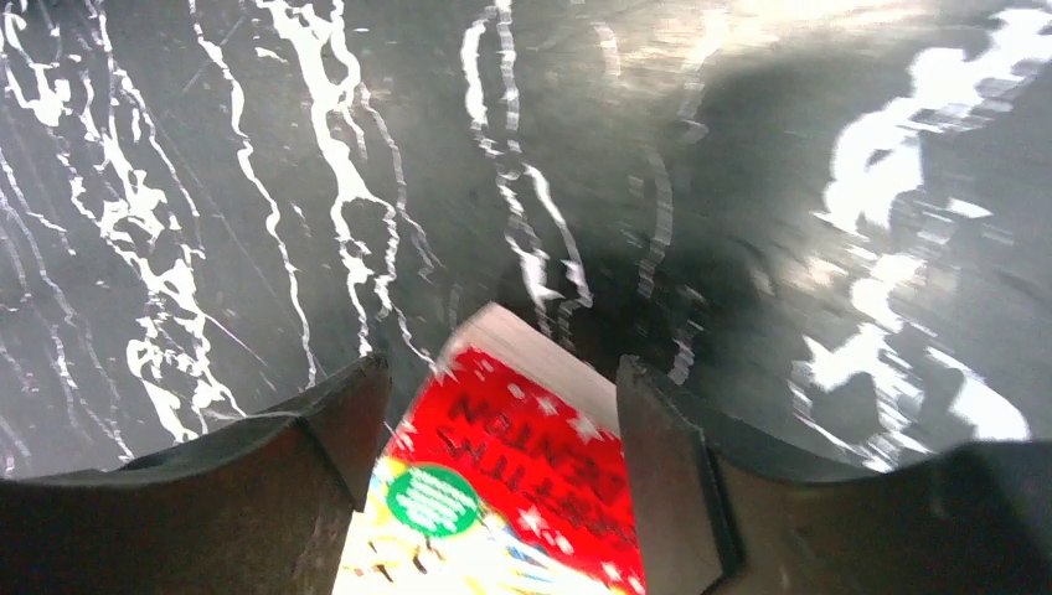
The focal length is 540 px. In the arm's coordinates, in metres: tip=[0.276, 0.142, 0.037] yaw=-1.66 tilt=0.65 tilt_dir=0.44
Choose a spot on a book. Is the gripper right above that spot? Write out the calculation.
Book: at (498, 513)
Where the gripper would land: (500, 364)
Offset right in the image ~ -0.002 m
Offset up in the image ~ -0.053 m
Image right, in the arm's axes = (cos(yaw), sin(yaw)) = (cos(-1.66), sin(-1.66)) = (-0.089, -0.996)
Image up, in the arm's axes = (-sin(yaw), cos(yaw)) = (0.996, -0.089)
Move = offset right * image right + offset up * image up = -0.002 * (-0.089, -0.996) + (-0.053) * (0.996, -0.089) = (-0.053, 0.007) m
Goal = tip + move = (0.276, 0.142) + (-0.053, 0.007) = (0.223, 0.149) m
Length of the move = sqrt((-0.053)**2 + 0.007**2) = 0.053 m
Lined up (within 0.02 m)? 0.053 >= 0.02, so no
